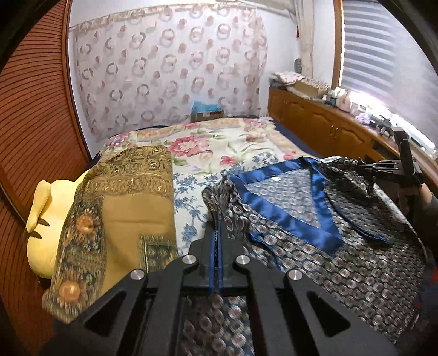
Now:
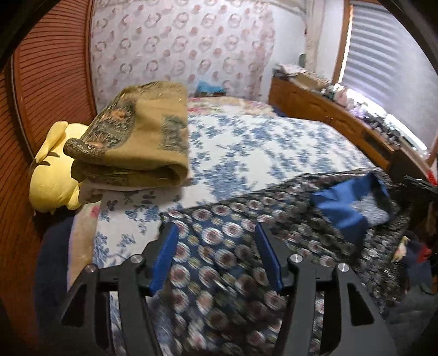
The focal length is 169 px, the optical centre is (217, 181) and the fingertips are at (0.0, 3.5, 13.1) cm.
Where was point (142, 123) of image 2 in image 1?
[115, 254]
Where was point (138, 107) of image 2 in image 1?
[106, 218]
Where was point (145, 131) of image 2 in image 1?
[122, 266]
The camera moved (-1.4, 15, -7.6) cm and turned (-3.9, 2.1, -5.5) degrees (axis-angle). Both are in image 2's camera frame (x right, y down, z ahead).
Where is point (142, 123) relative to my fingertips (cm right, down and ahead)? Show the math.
In image 1: (115, 254)
Lens distortion: too large to triangulate
Depth ≈ 23.3 cm
Right of the camera ≈ -11.8 cm
Down from the camera ≈ -9.0 cm
Offset = (right, down, depth) - fingertips = (-11.8, -9.0, 23.3) - (0.0, 3.5, 13.1) = (-11.8, -12.5, 10.2) cm
Would closing now pinch that exact spot? no
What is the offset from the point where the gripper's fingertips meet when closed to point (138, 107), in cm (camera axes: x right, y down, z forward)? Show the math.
In image 1: (106, 218)
Lens distortion: too large to triangulate
Depth ≈ 25.0 cm
Right of the camera ≈ -13.7 cm
Down from the camera ≈ -13.0 cm
Offset = (right, down, depth) - fingertips = (-13.7, -13.0, 25.0) - (0.0, 3.5, 13.1) = (-13.7, -16.5, 11.9) cm
Would closing now pinch that exact spot? no
